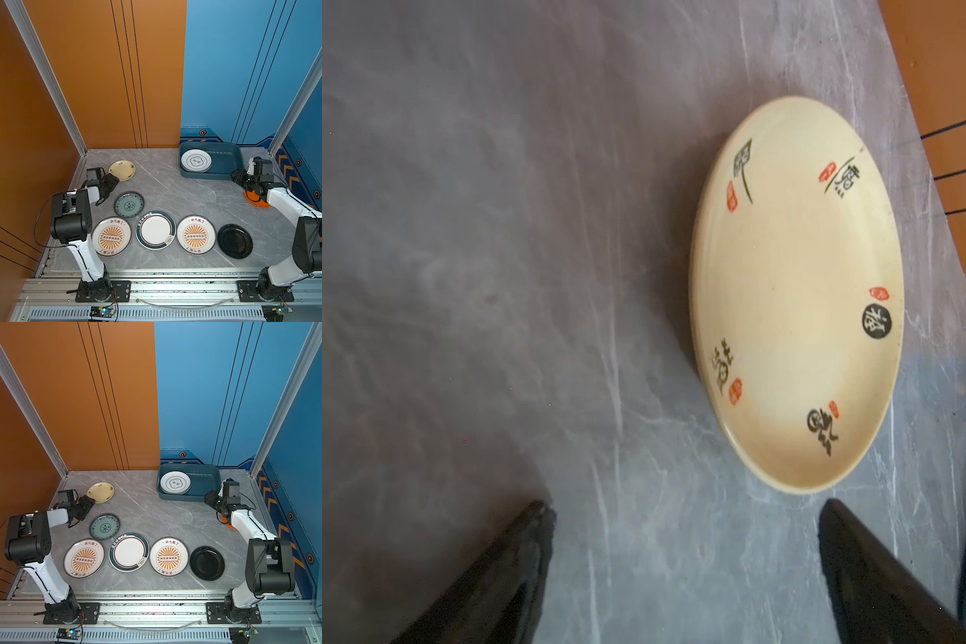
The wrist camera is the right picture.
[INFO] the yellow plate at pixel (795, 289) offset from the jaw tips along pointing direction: 9.3cm
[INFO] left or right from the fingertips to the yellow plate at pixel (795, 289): right
